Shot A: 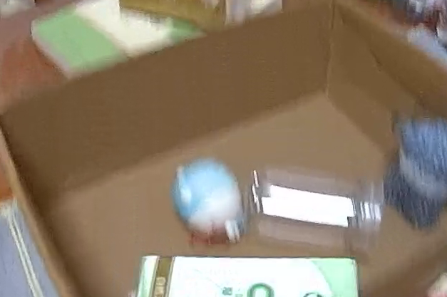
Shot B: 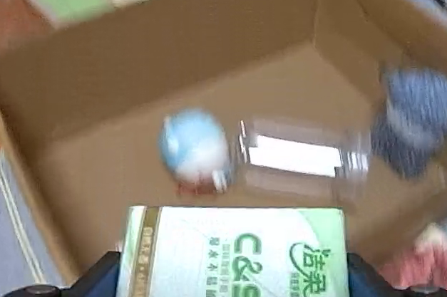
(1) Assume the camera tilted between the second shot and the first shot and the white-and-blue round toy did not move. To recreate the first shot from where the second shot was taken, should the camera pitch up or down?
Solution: up
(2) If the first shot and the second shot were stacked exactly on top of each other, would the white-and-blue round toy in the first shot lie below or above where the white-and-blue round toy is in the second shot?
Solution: below
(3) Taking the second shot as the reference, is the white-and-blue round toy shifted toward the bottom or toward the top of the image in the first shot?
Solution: toward the bottom
